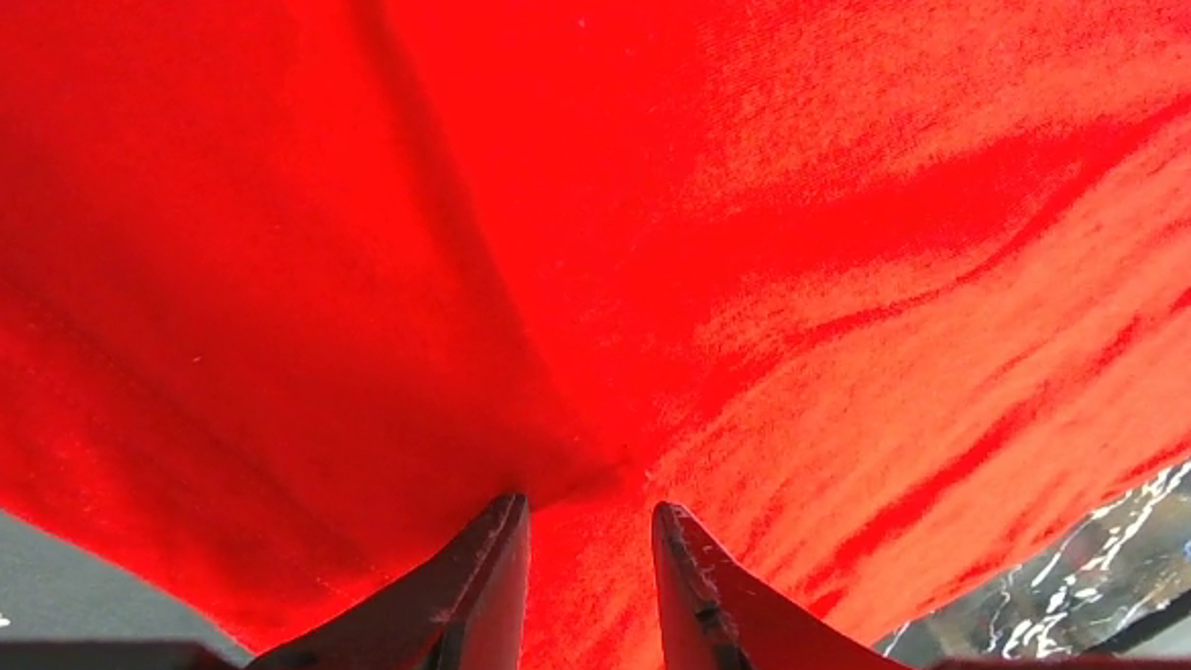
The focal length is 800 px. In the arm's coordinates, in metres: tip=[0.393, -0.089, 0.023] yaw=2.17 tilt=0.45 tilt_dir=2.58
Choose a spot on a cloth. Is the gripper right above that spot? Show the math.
Cloth: at (829, 235)
Going straight down, the gripper lands at: (573, 490)
Gap right in the picture ≈ 0.049 m
Gap up in the picture ≈ 0.045 m
Picture right, in the arm's axes = (cos(yaw), sin(yaw)) = (cos(2.17), sin(2.17)) = (-0.564, 0.826)
Picture up, in the arm's axes = (-sin(yaw), cos(yaw)) = (-0.826, -0.564)
Move = gap right × picture right + gap up × picture up = 0.049 × (-0.564, 0.826) + 0.045 × (-0.826, -0.564) = (-0.065, 0.015) m
Goal = tip + move = (0.393, -0.089) + (-0.065, 0.015) = (0.328, -0.074) m
Length of the move = √((-0.065)² + 0.015²) = 0.067 m
Lined up (within 0.02 m)? 0.067 ≥ 0.02, so no
